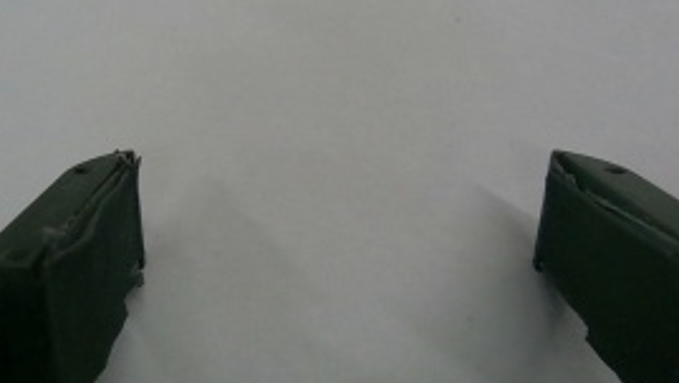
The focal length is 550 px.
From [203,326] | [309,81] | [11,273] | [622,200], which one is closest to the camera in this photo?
[11,273]

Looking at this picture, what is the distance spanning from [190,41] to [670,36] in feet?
0.390

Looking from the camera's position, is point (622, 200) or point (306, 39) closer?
point (622, 200)

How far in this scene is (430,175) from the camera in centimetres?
12.0

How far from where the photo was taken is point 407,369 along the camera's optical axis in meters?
0.104

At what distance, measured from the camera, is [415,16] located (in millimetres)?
138

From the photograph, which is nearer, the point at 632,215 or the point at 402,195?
the point at 632,215

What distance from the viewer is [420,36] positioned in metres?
0.135

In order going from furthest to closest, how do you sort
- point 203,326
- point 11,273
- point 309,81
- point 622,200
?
point 309,81 → point 203,326 → point 622,200 → point 11,273

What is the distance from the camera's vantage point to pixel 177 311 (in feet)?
0.342

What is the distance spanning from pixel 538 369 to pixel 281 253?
0.172 feet

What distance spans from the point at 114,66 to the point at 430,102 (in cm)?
7.5

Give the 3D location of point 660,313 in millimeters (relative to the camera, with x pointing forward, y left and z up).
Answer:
(70, -38, -15)

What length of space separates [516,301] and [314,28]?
0.077 meters

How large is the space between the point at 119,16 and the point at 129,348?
3.20 inches

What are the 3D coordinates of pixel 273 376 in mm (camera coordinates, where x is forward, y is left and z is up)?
(102, 12, -34)

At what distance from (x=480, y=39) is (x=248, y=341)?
9.0cm

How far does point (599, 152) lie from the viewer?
0.412ft

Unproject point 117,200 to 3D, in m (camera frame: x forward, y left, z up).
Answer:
(0.076, 0.032, -0.001)

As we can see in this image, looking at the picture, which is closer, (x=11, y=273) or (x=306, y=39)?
(x=11, y=273)

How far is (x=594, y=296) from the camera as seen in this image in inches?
3.24

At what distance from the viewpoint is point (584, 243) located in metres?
0.083

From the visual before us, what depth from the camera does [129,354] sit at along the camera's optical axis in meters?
0.100
